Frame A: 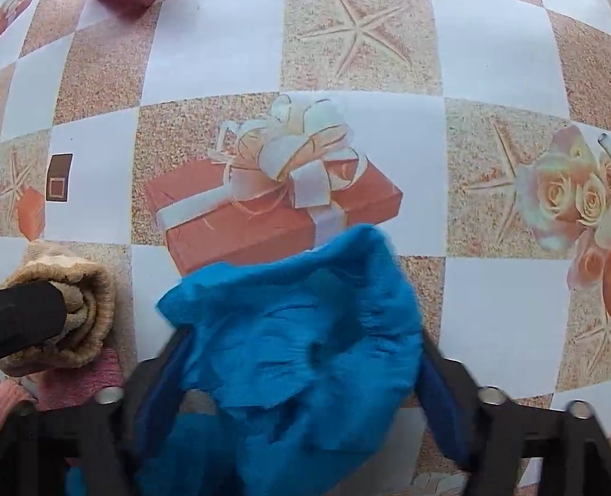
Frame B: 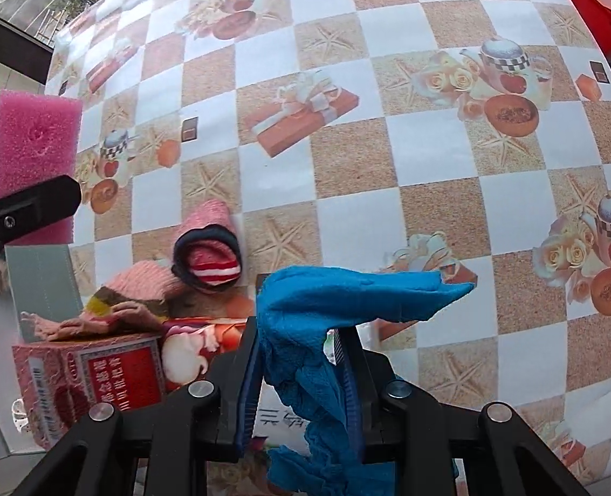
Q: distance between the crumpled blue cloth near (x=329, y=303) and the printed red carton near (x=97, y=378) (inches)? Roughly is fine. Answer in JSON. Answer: {"estimate_in": 7}
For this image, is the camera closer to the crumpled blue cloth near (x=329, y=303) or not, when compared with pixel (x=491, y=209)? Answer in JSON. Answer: {"estimate": true}
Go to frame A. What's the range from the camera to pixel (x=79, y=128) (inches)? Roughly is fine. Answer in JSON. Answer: {"estimate_in": 5}
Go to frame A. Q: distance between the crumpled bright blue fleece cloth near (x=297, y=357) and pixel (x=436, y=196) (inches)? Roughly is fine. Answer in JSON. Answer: {"estimate_in": 3}
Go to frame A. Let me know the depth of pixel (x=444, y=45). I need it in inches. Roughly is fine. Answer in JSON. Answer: {"estimate_in": 4}
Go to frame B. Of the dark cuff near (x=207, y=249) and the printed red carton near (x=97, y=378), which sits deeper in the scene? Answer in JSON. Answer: {"estimate": "dark cuff"}
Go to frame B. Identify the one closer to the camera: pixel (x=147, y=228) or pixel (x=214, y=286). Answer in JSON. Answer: {"estimate": "pixel (x=214, y=286)"}
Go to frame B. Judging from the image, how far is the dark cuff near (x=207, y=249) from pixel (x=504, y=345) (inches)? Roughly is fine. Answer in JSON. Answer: {"estimate_in": 10}
